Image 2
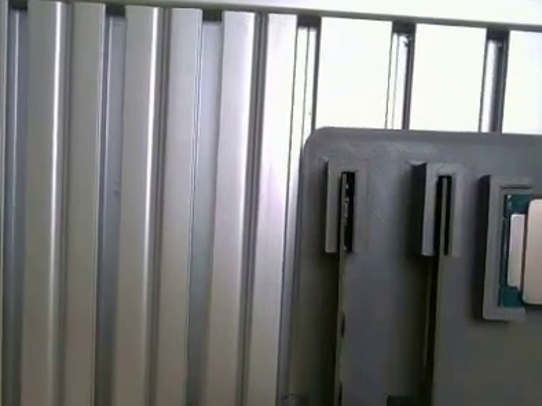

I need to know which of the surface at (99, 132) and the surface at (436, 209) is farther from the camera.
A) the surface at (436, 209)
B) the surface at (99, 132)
B
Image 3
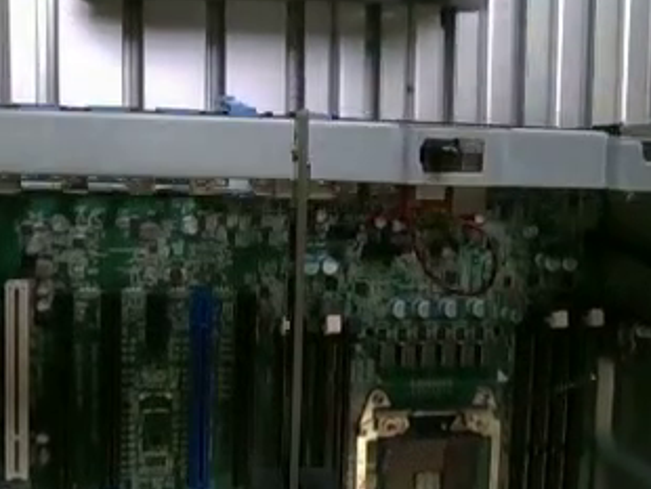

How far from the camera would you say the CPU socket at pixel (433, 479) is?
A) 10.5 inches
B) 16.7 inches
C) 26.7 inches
B
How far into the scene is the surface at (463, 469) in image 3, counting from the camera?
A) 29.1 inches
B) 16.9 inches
B
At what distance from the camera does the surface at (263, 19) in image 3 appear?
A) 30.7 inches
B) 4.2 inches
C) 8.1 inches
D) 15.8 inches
D
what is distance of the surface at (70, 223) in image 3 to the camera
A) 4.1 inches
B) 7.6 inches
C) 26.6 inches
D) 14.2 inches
D
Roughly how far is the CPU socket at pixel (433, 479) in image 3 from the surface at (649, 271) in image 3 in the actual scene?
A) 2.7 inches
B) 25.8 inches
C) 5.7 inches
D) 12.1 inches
C
